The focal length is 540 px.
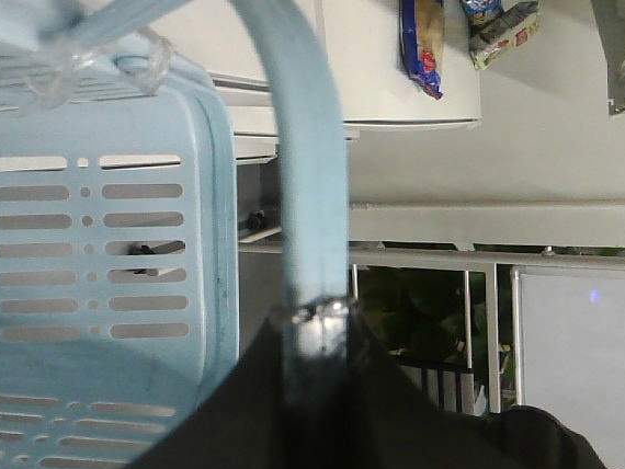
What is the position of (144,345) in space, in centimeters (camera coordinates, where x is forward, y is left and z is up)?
(30.6, 9.4, -6.2)

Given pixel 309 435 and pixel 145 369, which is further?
pixel 145 369

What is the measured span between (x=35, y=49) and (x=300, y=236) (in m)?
0.10

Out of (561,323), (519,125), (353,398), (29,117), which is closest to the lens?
(353,398)

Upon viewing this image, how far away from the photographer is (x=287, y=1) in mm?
90

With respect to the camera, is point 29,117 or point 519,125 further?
point 519,125

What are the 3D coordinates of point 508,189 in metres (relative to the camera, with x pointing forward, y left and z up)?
(1.405, -0.507, 0.119)

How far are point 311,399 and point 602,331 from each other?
47.38 inches

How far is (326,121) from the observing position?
8.6 centimetres

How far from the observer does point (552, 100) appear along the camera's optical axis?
1.31 meters

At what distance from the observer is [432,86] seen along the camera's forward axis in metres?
0.74

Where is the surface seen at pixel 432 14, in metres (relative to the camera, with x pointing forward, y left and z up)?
(0.723, -0.163, 0.300)

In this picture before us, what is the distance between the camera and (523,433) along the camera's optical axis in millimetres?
361

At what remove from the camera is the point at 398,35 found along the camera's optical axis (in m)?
0.72

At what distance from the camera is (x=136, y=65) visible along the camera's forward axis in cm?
19.1

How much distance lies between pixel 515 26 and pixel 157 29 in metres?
0.95

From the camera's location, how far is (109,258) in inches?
11.65

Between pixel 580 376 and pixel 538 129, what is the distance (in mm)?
587

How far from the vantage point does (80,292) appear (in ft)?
0.97

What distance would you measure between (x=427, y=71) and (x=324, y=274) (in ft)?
2.24

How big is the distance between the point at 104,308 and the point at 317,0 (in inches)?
14.18

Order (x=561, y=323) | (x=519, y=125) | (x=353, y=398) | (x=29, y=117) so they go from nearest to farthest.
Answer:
(x=353, y=398) → (x=29, y=117) → (x=561, y=323) → (x=519, y=125)

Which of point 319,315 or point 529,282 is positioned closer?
point 319,315
